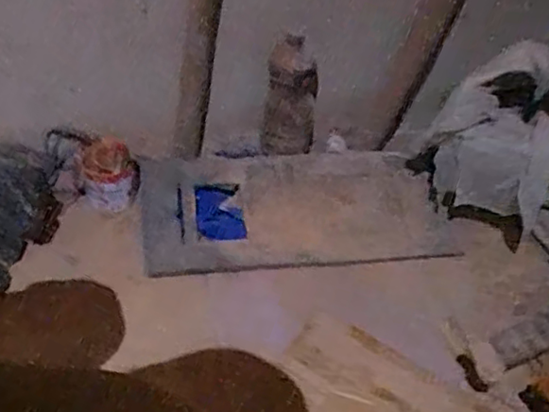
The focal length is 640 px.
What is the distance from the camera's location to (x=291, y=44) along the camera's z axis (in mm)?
1197

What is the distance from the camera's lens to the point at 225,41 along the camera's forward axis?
4.137 ft

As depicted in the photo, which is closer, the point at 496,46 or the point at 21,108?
the point at 496,46

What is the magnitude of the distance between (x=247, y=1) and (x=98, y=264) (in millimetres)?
559

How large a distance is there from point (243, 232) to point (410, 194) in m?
0.355

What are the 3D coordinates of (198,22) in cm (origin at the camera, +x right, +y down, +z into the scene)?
(-14.3, -34.8, 120.8)

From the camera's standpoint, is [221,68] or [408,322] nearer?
[408,322]

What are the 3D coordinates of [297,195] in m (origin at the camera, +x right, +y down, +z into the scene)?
(0.045, -0.022, 1.290)

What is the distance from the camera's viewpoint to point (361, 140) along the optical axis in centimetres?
146.1

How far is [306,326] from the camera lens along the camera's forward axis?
112.0 cm

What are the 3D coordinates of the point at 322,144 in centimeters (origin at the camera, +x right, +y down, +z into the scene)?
(9.9, -12.9, 134.8)

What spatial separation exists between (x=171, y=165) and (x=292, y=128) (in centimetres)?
26.3

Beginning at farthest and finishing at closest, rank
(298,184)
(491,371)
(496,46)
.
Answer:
1. (298,184)
2. (496,46)
3. (491,371)

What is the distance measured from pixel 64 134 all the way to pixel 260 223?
445 mm

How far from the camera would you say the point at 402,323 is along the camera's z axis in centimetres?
113.2

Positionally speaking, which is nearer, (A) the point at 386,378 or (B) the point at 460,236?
(A) the point at 386,378

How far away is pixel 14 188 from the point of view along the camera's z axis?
1239 millimetres

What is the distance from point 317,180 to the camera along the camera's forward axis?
130.3cm

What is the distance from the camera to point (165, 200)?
4.191 ft

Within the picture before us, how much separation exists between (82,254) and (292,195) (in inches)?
16.96

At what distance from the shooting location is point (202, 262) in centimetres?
121.2

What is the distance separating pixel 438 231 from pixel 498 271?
0.133 metres

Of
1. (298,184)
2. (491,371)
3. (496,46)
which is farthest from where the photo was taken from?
(298,184)
